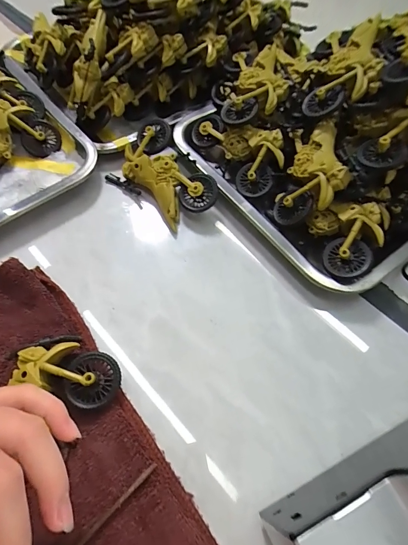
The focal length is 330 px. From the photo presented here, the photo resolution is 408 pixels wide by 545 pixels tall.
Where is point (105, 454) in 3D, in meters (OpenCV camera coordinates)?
(-0.063, 0.117, 0.214)

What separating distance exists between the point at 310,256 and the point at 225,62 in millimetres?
252

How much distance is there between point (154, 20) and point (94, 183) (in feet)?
0.59

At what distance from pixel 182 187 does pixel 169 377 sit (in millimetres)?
174

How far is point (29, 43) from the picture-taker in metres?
0.40

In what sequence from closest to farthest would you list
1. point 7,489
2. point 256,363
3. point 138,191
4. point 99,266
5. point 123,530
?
point 7,489 < point 123,530 < point 256,363 < point 99,266 < point 138,191

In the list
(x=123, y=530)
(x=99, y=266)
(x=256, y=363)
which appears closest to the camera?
(x=123, y=530)

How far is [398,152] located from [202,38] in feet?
0.81

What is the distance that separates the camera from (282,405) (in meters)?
0.25

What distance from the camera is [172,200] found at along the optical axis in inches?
12.24

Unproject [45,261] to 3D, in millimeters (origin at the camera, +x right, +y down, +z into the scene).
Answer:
(-143, -10, 300)

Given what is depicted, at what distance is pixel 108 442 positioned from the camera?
217mm

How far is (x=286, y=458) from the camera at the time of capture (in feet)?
0.75

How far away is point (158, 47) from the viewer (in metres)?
0.35

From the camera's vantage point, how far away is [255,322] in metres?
0.28

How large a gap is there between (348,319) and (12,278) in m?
0.28

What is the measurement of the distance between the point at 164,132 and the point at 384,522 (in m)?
0.33

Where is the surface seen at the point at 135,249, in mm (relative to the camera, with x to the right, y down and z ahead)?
(-64, -22, 309)

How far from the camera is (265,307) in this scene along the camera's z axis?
29.0 centimetres

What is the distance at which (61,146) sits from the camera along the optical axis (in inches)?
13.80

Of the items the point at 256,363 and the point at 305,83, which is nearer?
the point at 256,363

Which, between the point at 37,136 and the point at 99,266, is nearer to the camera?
the point at 99,266

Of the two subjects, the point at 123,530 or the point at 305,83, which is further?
the point at 305,83
